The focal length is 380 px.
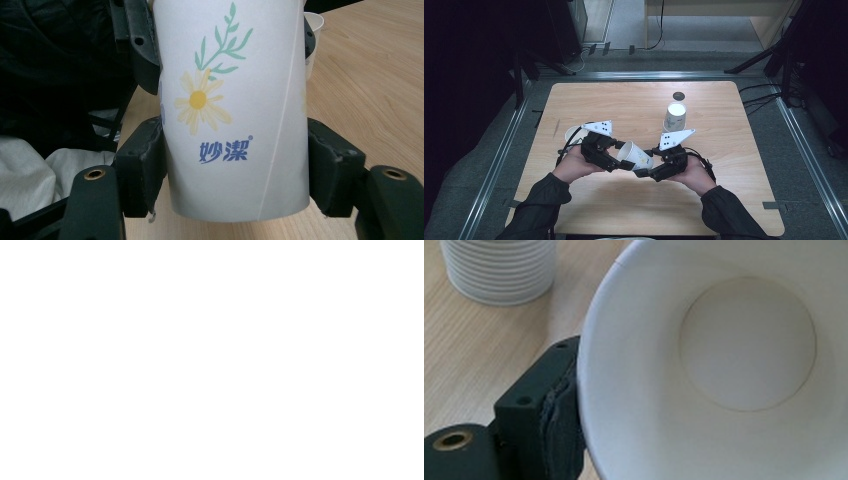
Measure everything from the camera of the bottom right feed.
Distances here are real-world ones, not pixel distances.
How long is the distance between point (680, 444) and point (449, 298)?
0.232 m

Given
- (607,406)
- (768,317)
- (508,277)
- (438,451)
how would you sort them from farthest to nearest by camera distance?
(508,277) → (768,317) → (607,406) → (438,451)

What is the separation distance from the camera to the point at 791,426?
0.332 ft

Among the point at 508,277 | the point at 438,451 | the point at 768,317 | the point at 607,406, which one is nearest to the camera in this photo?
the point at 438,451

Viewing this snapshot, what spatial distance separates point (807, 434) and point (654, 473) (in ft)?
0.138

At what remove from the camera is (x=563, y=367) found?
0.082 metres

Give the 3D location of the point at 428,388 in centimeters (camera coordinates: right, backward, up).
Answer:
(-11.9, -23.7, -1.7)

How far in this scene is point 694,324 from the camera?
12.0cm

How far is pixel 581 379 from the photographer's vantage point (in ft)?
0.270

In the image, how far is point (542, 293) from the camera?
0.291m

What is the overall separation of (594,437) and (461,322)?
21.5cm

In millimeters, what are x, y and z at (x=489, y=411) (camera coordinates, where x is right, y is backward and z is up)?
(-85, -236, -30)

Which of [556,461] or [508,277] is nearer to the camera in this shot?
[556,461]

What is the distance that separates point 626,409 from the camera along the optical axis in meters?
0.092

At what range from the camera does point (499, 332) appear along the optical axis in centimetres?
26.7

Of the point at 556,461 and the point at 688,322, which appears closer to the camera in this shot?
the point at 556,461

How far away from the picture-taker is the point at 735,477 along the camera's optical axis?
0.303 feet

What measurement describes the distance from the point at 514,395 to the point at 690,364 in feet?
0.214

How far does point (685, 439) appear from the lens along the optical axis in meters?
0.101

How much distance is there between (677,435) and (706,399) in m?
0.028

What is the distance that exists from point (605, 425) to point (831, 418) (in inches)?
2.24

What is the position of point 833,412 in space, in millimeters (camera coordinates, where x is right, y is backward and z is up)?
(51, -92, -14)

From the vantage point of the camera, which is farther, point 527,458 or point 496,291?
point 496,291
